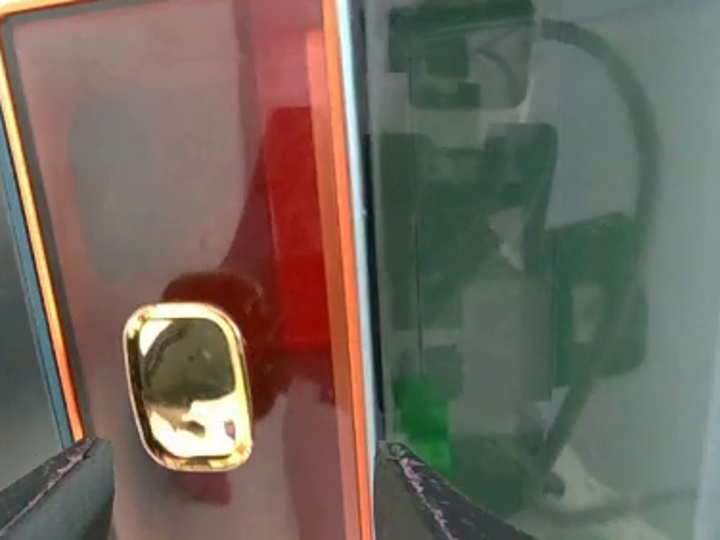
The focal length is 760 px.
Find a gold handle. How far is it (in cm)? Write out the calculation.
Position in the image: (182, 389)
Opposite edges: (180, 303), (196, 469)
Apparent span = sqrt((196 - 180)^2 + (469 - 303)^2) = 167 px
True span: about 3.8 cm
Distance = focal length * true span / apparent span = 760 * 3.8 / 167 = 17.3 cm
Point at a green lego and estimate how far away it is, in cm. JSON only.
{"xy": [426, 424], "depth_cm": 16.8}
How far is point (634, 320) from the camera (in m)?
0.150
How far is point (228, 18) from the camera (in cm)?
14.4
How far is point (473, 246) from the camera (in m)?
0.151
